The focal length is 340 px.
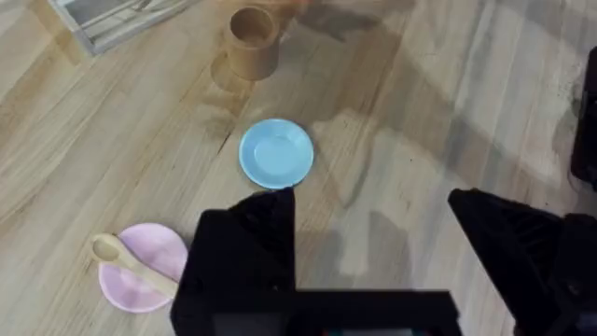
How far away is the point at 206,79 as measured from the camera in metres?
0.391

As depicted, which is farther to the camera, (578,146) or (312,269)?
(578,146)

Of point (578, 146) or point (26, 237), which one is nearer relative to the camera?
point (26, 237)

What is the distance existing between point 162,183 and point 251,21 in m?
0.198

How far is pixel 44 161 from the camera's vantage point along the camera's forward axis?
13.45 inches

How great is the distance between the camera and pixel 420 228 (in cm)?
36.4

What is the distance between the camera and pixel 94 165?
34.6 centimetres

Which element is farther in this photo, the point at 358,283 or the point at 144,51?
the point at 144,51

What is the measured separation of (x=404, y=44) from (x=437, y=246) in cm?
25.5

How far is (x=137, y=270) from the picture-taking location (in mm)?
305

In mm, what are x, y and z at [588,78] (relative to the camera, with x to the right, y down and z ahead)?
(381, -121, 443)

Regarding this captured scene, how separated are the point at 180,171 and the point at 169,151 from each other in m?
0.025

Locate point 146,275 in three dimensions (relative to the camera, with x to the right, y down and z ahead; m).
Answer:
(-0.134, 0.094, 0.305)

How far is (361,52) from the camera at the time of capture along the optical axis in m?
0.425

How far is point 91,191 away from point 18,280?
9.7 cm

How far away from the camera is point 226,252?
14.6cm

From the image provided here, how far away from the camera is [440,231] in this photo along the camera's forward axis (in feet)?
1.198

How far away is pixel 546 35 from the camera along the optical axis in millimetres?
465

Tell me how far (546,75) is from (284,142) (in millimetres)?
360

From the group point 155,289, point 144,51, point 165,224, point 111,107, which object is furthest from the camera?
point 144,51

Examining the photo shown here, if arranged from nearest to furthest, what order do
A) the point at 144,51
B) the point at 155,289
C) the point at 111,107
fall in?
1. the point at 155,289
2. the point at 111,107
3. the point at 144,51

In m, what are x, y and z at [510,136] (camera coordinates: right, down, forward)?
(0.260, -0.042, 0.411)

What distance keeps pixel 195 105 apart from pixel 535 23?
1.548 ft
